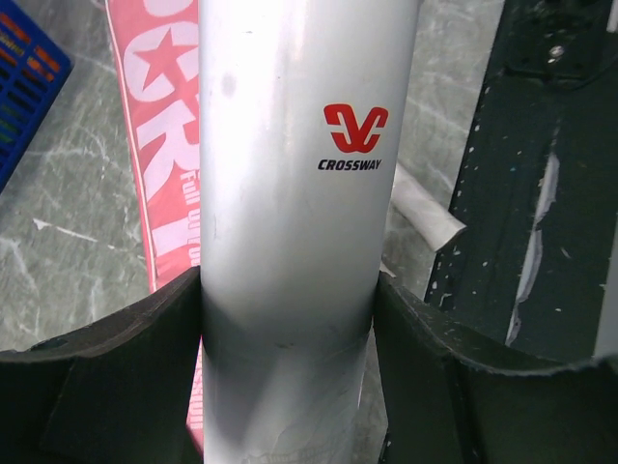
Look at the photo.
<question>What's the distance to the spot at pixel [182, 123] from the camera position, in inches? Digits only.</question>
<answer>14.4</answer>
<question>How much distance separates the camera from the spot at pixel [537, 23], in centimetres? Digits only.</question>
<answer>33.0</answer>
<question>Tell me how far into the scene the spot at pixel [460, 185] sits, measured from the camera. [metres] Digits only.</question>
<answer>0.317</answer>
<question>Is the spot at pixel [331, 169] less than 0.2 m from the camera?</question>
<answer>Yes</answer>
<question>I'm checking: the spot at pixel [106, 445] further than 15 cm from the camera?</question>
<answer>No</answer>
